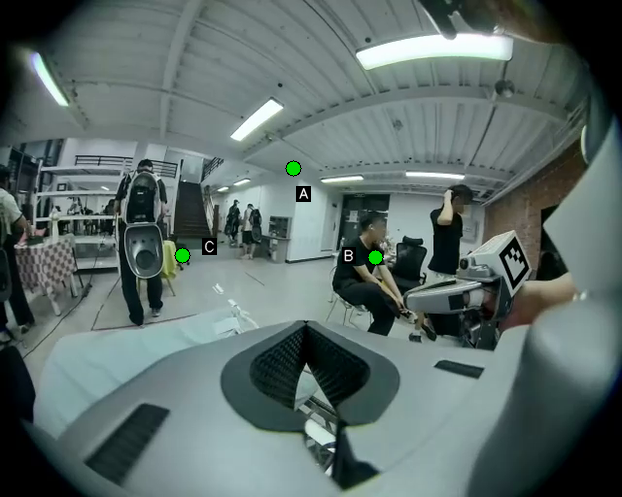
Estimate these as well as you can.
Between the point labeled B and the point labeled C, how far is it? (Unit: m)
3.85 m.
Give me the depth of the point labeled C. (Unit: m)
2.79 m.
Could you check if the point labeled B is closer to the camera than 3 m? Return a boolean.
True
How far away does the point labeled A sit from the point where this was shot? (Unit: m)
3.96 m.
